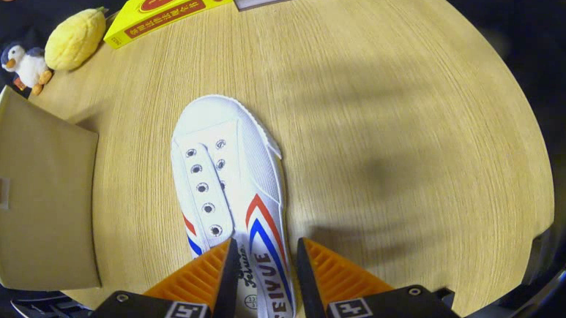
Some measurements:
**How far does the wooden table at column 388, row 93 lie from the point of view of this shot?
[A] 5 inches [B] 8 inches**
[B] 8 inches

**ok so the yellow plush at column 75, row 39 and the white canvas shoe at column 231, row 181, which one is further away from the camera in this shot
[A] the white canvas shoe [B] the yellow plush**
[B] the yellow plush

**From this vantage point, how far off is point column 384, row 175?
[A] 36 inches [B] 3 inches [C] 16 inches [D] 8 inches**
[D] 8 inches

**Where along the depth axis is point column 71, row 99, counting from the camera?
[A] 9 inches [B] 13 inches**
[B] 13 inches

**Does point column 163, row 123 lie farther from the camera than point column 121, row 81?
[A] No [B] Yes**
[A] No

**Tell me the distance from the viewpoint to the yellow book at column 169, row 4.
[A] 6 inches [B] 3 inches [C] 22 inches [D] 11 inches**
[D] 11 inches

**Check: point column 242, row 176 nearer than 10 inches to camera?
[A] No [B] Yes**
[B] Yes

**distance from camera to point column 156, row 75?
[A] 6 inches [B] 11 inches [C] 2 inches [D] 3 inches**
[B] 11 inches

